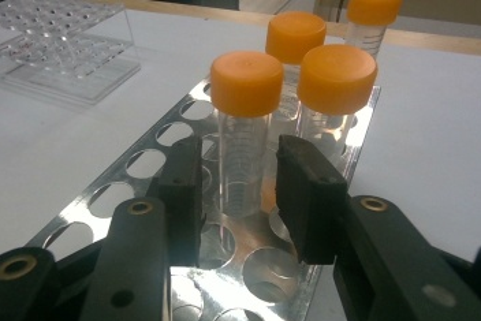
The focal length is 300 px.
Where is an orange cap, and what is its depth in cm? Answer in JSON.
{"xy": [245, 71], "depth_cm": 8.1}
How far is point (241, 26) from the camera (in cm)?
42.5
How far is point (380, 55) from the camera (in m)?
0.345
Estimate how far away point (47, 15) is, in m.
0.300
